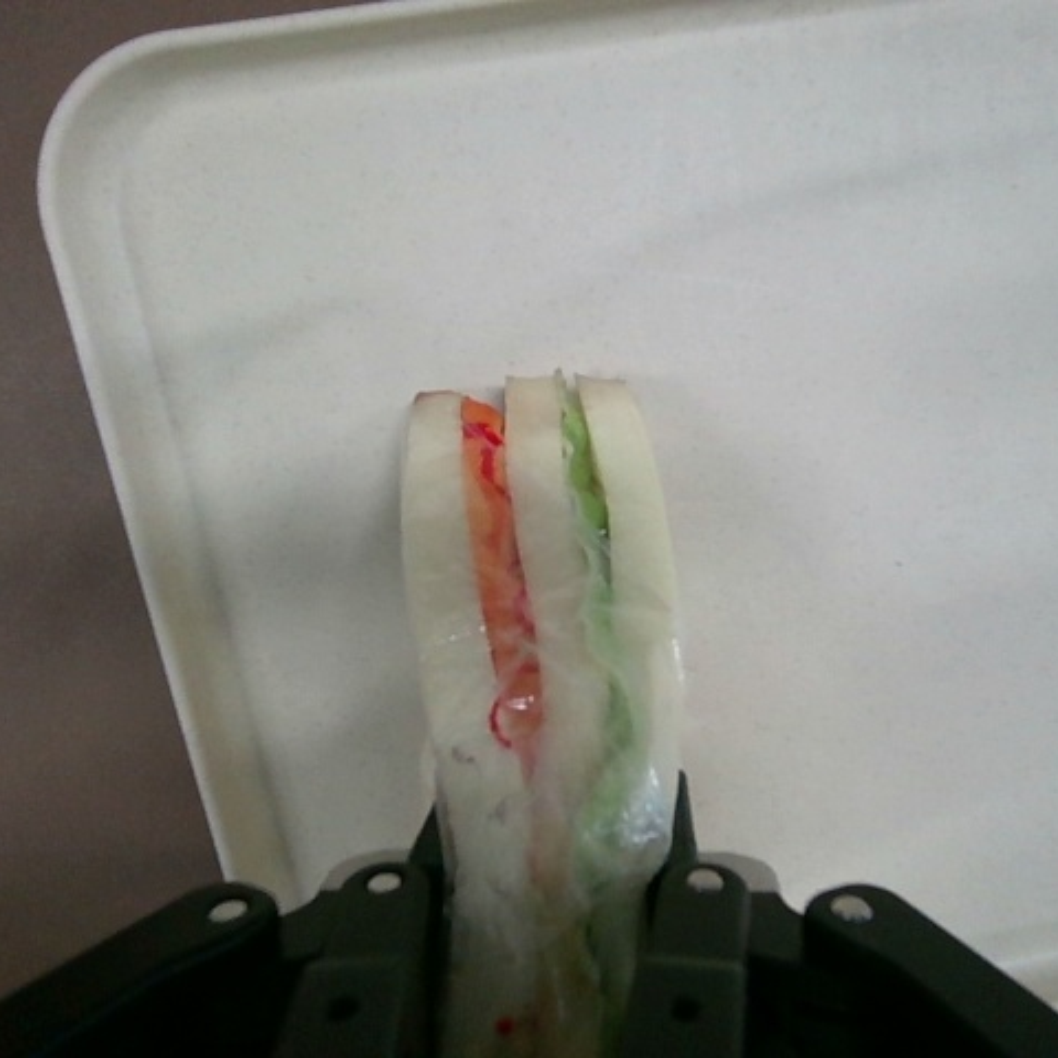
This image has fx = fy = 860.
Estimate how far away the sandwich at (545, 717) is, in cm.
14.9
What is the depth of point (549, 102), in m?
0.190
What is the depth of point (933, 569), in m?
0.218
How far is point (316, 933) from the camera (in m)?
0.110
